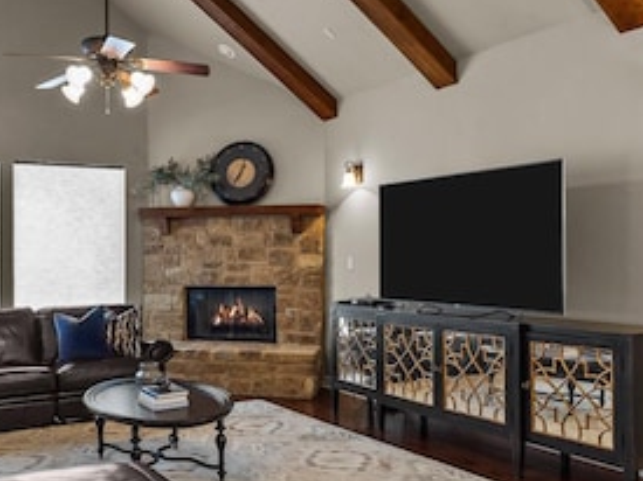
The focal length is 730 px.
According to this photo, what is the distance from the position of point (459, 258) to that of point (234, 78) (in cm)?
323

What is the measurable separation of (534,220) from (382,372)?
160 centimetres

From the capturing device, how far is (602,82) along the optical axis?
4827 mm

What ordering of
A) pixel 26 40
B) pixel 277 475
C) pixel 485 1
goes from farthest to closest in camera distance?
1. pixel 26 40
2. pixel 485 1
3. pixel 277 475

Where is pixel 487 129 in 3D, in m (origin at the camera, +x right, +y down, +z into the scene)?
(1.18, -0.81, 5.58)

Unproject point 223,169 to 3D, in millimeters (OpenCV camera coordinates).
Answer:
(-992, -699, 7137)

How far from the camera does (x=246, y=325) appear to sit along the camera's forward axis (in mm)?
7048

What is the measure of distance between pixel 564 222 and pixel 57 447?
3.60 m

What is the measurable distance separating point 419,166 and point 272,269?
1753 mm

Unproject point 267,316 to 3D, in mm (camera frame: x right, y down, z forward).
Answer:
(-546, 742, 7038)

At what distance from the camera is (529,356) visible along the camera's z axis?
4483 mm

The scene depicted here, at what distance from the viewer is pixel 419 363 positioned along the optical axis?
515 centimetres

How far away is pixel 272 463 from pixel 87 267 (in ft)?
10.8

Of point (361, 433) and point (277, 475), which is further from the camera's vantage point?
point (361, 433)

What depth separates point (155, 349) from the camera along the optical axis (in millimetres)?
4830

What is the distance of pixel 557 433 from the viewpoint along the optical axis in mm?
4325

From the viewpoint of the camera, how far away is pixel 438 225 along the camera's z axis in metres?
5.36

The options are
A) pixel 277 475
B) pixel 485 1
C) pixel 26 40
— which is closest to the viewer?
pixel 277 475

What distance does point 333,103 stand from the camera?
22.9 feet

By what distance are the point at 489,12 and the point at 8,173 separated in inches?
170

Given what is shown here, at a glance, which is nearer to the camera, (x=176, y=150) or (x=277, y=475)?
(x=277, y=475)

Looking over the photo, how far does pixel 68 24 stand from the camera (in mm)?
6869
